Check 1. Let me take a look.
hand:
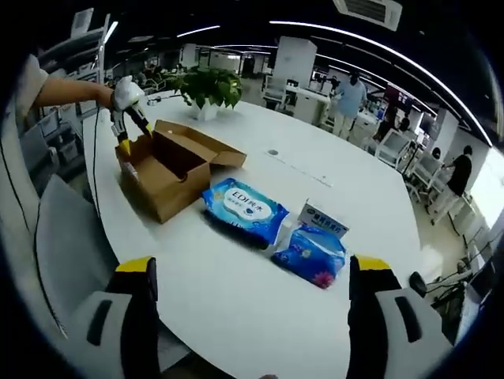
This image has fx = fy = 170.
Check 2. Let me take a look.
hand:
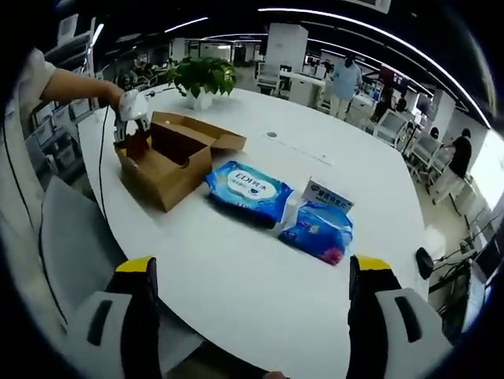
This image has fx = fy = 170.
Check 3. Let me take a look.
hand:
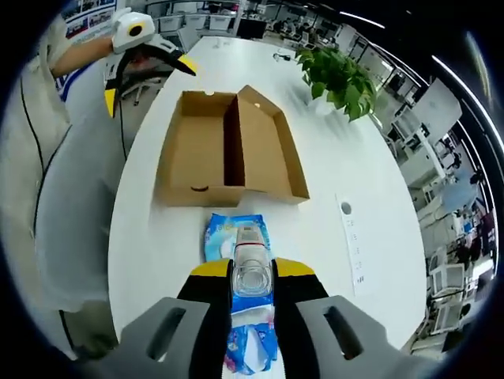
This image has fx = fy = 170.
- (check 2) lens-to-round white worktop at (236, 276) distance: 0.26 metres
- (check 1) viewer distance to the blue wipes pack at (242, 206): 0.34 metres
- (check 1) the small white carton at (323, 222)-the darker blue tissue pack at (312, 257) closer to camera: the darker blue tissue pack
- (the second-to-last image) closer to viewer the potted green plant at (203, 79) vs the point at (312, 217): the point at (312, 217)
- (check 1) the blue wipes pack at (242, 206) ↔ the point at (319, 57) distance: 6.55 metres
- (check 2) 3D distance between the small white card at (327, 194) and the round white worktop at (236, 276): 0.25 metres
